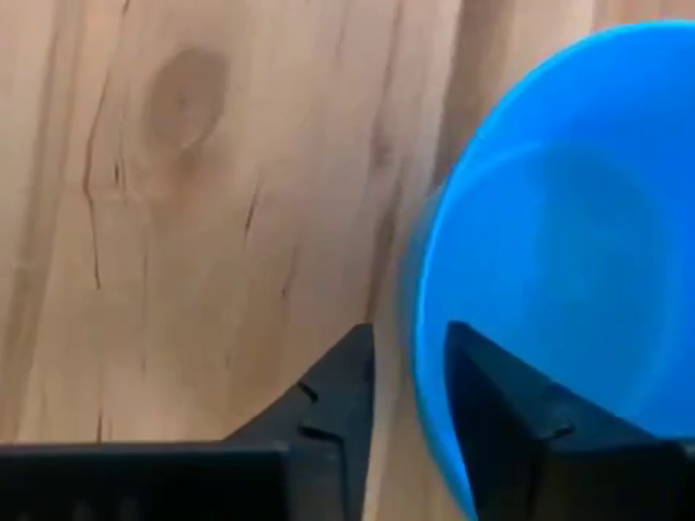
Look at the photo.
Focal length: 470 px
Checking: how far is the point at x=129, y=148 from my camera right now in centimeters?
Answer: 11 cm
In three-dimensional space, how far apart are the point at x=38, y=262 and the point at x=681, y=81 in centimeters?
Answer: 15 cm
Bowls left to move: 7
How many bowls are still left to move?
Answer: There are 7 bowls left to move.
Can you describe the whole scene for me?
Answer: A bright blue bowl sits on a wooden surface with visible grain and a knot, and is partly cut off at the right side of the view. Two black gripper fingers reach in from the bottom, one on either side of the bowl's rim. The bowl looks empty in the part that can be seen.
What is the distance between the camera and the blue mini bowl located at x=623, y=248 in centimeters?
Answer: 13 cm
Taking depth into account, what's the distance between the blue mini bowl located at x=623, y=248 and the point at x=669, y=284 in centimeters?
Answer: 2 cm
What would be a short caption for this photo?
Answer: Gripper at a blue bowl's rim
